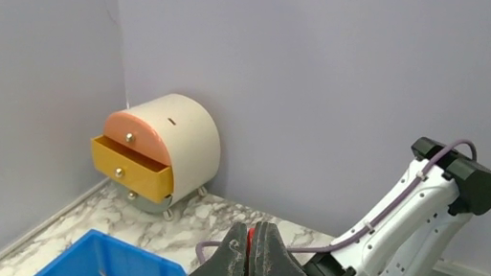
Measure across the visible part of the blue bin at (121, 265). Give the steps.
True span ~ 22.9 cm
Endpoints: (44, 267), (179, 265)
Apparent span = sqrt((179 - 44)**2 + (267 - 265)**2) = 135 px
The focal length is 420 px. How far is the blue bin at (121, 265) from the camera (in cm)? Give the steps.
Depth = focal length * true span / apparent span = 420 * 22.9 / 135 = 71.2 cm
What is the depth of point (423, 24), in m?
0.75
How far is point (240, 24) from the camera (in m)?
0.89
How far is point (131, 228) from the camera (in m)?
0.97
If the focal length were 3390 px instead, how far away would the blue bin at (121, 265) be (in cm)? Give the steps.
Depth = focal length * true span / apparent span = 3390 * 22.9 / 135 = 575.0 cm
